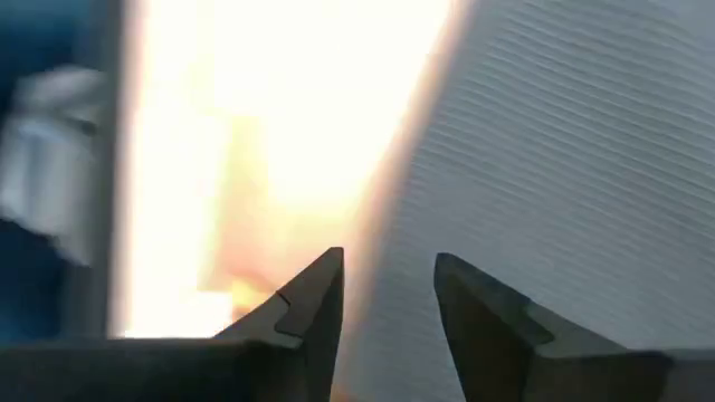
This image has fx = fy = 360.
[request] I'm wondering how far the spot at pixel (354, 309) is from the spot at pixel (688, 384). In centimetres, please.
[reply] 12.1
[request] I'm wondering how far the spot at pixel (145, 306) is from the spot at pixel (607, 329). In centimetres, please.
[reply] 19.0
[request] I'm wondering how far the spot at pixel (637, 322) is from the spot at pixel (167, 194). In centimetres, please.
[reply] 20.0
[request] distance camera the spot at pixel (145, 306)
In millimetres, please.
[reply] 151
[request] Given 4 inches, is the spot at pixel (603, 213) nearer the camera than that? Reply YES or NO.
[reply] NO
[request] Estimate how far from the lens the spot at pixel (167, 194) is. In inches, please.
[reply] 6.0
